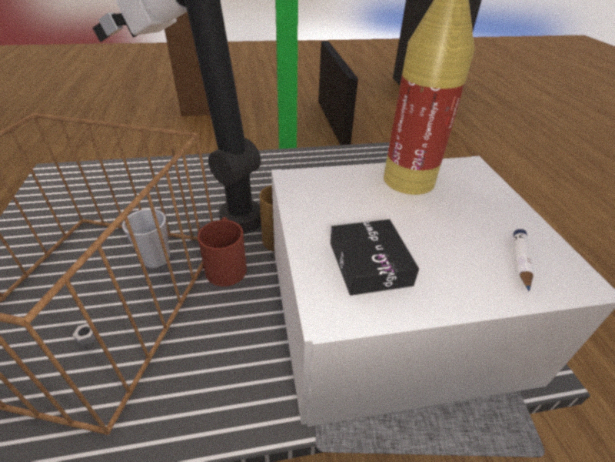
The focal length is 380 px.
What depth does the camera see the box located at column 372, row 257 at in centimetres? approx. 39.9 cm
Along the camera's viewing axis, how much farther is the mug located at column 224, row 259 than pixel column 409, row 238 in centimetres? approx. 12.8 cm
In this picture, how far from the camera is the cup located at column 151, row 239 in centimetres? approx. 61.4 cm
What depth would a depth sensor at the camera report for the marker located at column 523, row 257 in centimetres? approx. 42.6 cm
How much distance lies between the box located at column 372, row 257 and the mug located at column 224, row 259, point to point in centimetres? approx. 28.0 cm
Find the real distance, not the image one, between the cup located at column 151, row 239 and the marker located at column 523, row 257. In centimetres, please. approx. 52.9 cm
